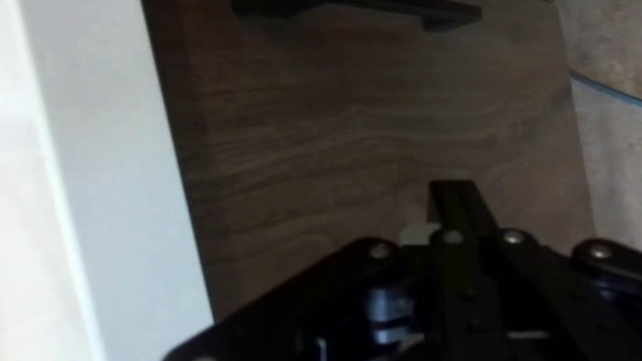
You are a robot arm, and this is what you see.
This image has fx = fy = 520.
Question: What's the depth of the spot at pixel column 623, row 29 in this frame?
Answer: 82 cm

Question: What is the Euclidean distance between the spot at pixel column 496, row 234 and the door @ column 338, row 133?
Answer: 17 cm

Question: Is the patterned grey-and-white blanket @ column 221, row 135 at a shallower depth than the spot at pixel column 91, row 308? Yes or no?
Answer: no patterned grey-and-white blanket visible

